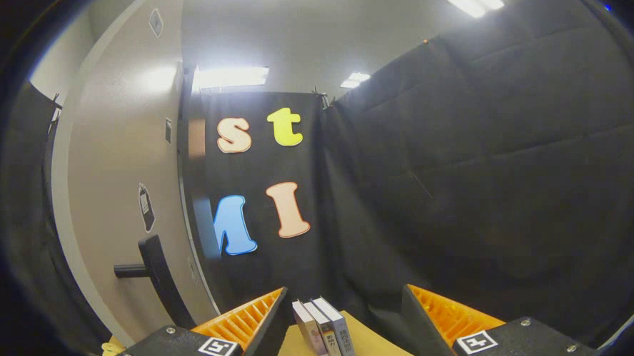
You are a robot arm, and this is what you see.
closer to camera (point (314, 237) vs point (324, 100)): point (314, 237)
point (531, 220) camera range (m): 0.419
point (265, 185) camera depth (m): 1.138
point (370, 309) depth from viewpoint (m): 0.963
